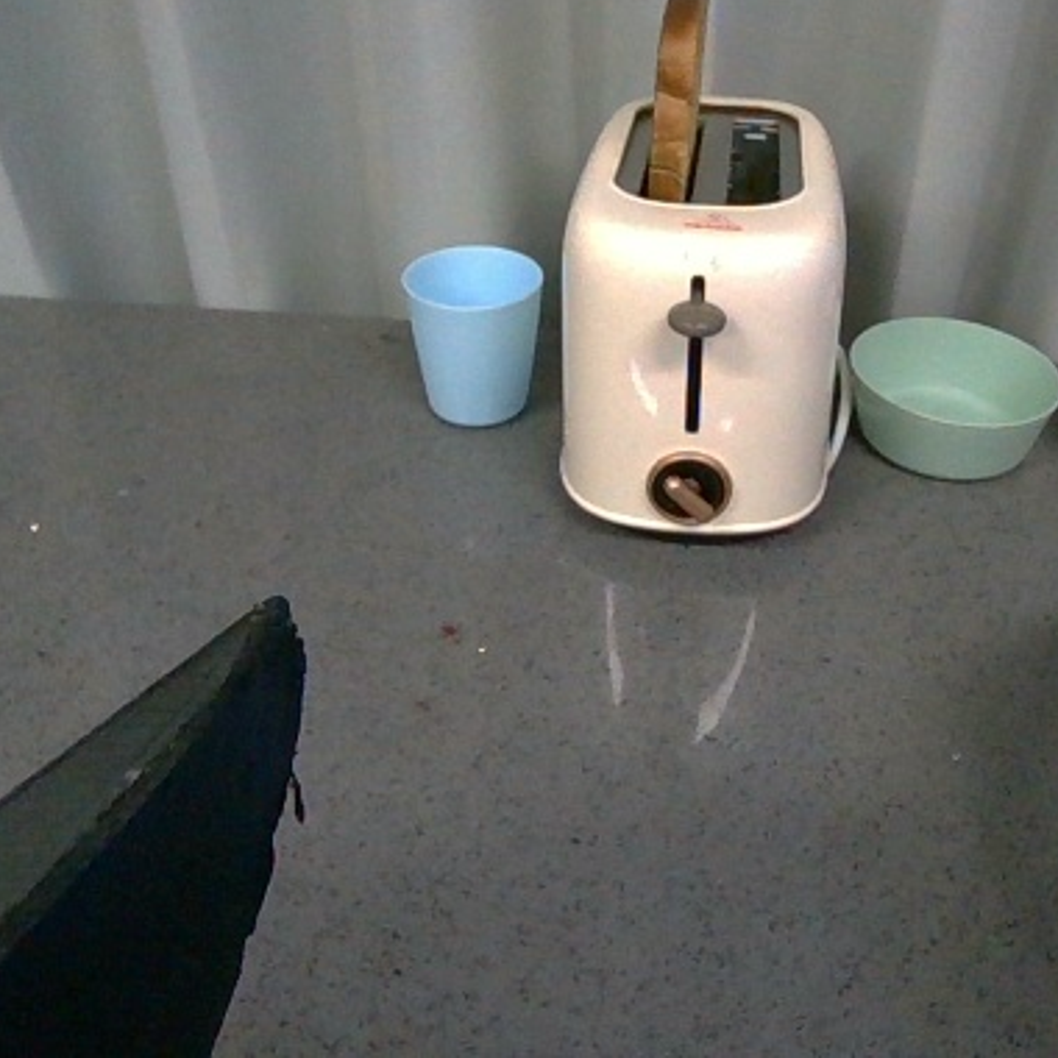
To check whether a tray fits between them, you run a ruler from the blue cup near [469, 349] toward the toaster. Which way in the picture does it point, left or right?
Right
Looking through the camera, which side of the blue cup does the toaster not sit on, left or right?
Left
